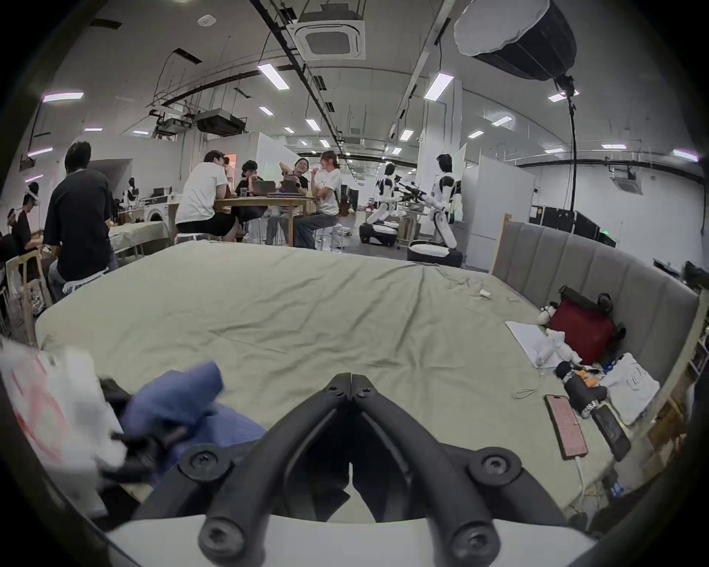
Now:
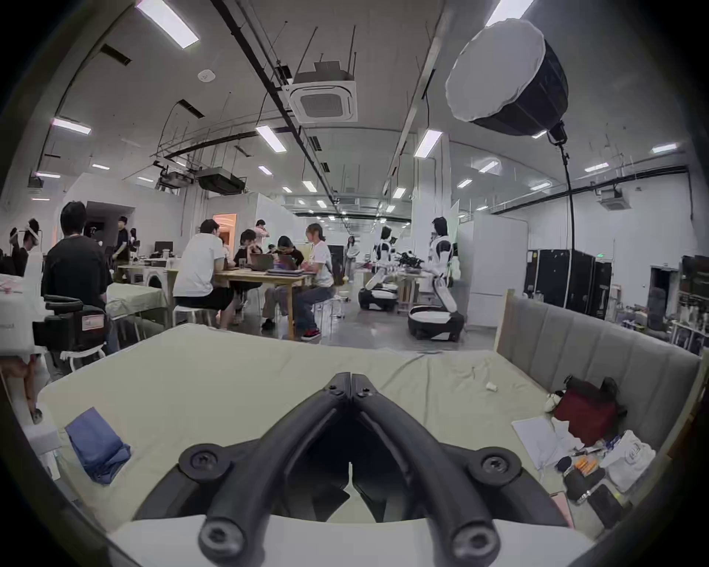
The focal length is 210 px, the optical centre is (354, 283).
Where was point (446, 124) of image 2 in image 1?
[457, 70]
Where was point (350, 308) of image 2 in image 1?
[350, 241]
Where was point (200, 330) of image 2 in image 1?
[202, 243]
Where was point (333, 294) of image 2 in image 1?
[335, 222]
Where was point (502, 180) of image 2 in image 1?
[515, 136]
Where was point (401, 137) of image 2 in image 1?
[411, 80]
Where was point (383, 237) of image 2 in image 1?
[387, 173]
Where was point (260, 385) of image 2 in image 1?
[256, 273]
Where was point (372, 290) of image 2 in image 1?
[373, 224]
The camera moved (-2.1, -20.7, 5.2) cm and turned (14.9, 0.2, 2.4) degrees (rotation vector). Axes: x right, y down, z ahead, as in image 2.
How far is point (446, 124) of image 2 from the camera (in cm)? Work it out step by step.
Same point in image 1: (457, 70)
Lens distortion: too large to triangulate
Depth by eye ≈ 441.8 cm
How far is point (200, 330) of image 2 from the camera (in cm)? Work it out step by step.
Same point in image 1: (202, 243)
Lens distortion: too large to triangulate
Depth by eye ≈ 104.1 cm
